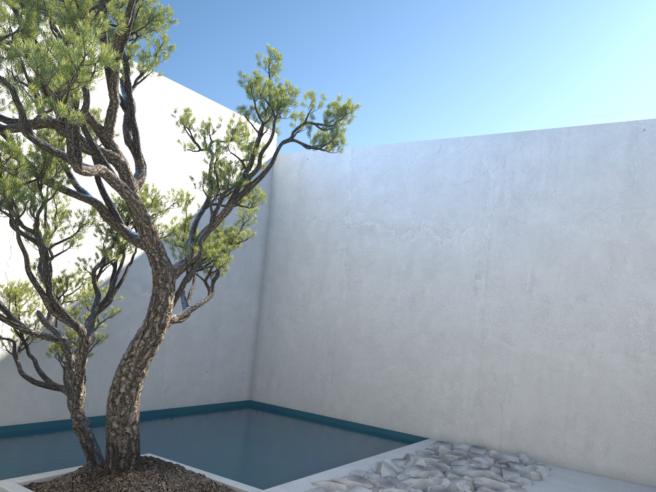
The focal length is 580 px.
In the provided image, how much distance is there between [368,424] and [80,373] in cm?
304

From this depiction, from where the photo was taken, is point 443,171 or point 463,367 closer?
point 463,367

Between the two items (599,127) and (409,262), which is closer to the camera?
(599,127)

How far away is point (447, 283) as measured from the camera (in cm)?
523

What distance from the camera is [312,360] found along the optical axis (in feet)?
19.4

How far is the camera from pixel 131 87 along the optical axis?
10.9 ft

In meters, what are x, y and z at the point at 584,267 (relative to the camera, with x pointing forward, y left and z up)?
(4.61, -2.05, -0.17)

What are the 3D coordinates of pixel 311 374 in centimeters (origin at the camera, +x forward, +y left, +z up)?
(589, 17, -132)

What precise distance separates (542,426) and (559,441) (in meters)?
0.16

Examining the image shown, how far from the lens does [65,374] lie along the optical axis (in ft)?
11.8

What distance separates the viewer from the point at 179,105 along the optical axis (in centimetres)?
546

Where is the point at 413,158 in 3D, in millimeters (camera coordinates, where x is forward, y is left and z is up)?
(5620, -822, 840)

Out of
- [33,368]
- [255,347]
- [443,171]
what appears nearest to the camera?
[33,368]

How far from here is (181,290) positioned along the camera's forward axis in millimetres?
3173

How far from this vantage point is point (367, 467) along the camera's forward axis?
388 cm

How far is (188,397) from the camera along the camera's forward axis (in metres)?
5.54

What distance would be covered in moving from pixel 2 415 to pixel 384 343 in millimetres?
3213

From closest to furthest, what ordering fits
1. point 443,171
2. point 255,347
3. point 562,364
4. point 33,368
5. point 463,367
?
point 33,368, point 562,364, point 463,367, point 443,171, point 255,347

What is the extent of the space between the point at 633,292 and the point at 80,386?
3.93 meters

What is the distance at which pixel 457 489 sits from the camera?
11.5ft

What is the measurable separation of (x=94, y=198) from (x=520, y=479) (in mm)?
3260

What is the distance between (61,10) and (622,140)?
4097mm

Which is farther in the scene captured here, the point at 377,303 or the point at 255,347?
the point at 255,347
